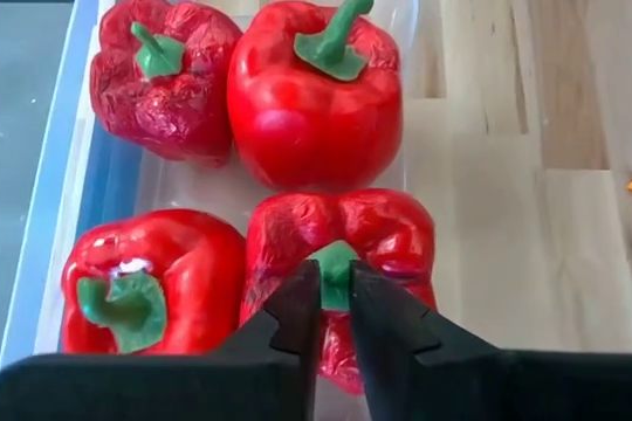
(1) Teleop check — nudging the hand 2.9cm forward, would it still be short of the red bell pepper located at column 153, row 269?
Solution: Nope.
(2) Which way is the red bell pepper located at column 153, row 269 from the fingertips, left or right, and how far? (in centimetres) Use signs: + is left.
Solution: 6.0
